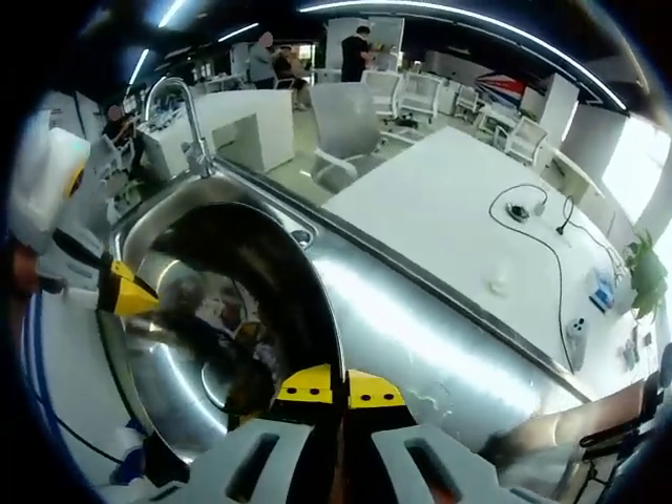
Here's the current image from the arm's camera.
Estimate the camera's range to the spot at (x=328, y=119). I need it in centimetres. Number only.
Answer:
94.4
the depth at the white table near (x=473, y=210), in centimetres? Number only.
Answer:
52.3
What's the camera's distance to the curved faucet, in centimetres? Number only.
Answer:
38.3
